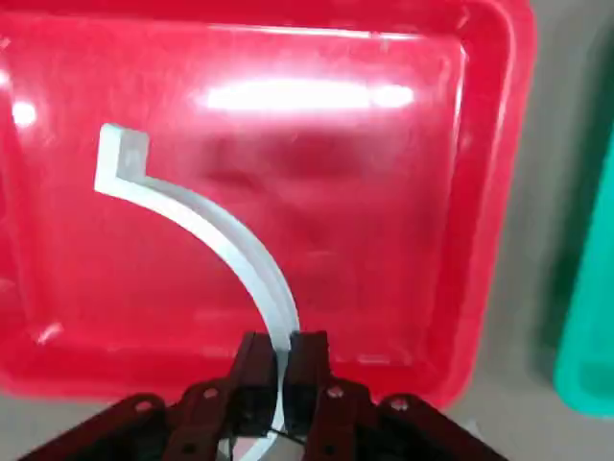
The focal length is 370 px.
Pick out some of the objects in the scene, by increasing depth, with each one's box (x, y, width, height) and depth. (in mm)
- red plastic tray: [0, 0, 534, 405]; 230 mm
- green plastic tray: [555, 136, 59, 280]; 262 mm

